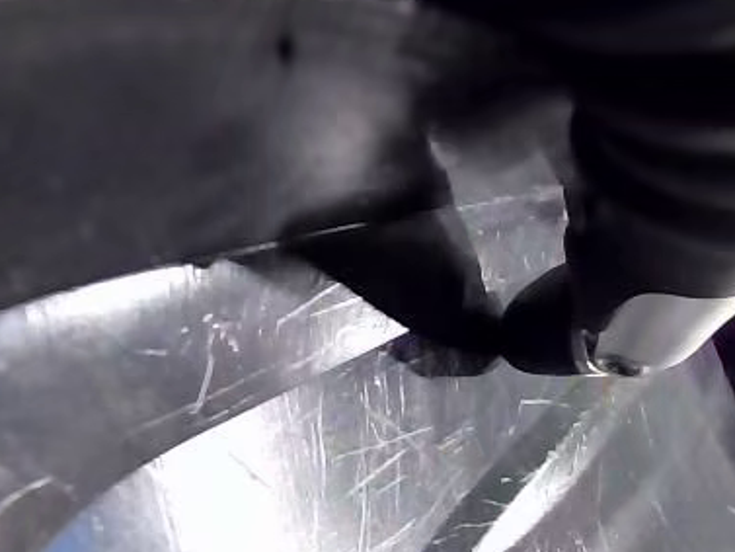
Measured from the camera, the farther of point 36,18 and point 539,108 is point 539,108.
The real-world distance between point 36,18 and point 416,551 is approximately 9.6cm.
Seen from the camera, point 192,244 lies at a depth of 9.6cm.
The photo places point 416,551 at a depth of 9.6cm.
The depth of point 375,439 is 9.8cm.
